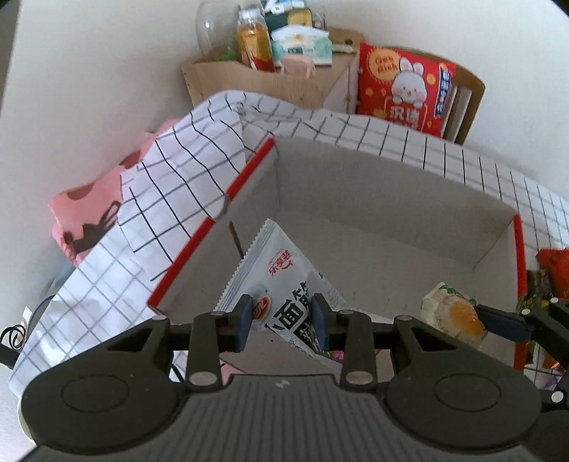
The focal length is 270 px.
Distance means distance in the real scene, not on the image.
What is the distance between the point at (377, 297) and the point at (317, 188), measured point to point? 138 mm
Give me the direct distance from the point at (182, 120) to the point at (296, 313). 418 mm
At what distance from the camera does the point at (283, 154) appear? 284 mm
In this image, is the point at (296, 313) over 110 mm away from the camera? Yes
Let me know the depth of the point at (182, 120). 422 mm
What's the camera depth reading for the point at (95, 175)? 423 mm
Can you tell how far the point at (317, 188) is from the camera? 302 mm
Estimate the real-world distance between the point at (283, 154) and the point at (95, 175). 397 mm
